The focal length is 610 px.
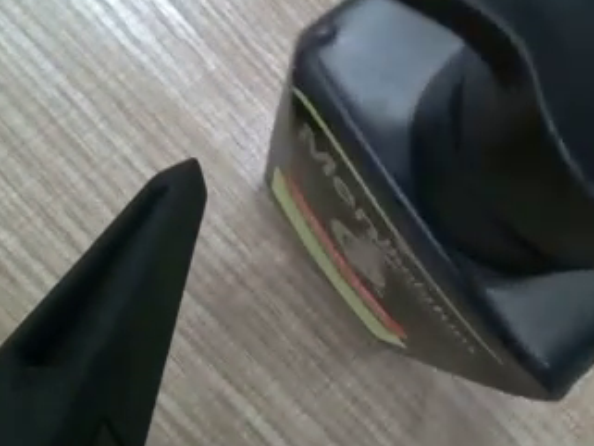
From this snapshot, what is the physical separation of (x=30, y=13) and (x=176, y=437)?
11.6 cm

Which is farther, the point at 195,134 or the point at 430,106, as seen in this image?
the point at 195,134

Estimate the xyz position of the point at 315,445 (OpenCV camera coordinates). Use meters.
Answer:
(0.006, 0.058, 0.160)

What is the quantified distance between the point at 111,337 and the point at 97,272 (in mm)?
12

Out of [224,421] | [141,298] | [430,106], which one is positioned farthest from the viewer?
[224,421]

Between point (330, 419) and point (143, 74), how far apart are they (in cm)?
10.5

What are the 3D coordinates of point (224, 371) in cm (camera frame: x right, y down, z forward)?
(-1.8, 3.8, 16.1)

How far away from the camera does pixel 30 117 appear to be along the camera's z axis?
0.17 metres

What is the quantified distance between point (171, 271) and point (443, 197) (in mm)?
54

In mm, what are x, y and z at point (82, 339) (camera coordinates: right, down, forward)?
(-27, 15, 82)

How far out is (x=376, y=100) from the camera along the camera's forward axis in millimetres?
68

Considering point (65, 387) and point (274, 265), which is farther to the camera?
point (274, 265)

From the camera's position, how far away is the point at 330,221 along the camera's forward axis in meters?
0.10

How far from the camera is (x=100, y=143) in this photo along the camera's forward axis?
16.5cm

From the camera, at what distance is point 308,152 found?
86mm

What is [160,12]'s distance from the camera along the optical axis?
172 millimetres

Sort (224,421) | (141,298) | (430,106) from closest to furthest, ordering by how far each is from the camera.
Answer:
(430,106), (141,298), (224,421)

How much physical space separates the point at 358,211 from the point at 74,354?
0.04 meters

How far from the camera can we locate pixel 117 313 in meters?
0.09

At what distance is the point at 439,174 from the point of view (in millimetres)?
64

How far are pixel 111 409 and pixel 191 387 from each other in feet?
0.26

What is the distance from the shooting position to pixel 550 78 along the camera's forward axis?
0.147 ft
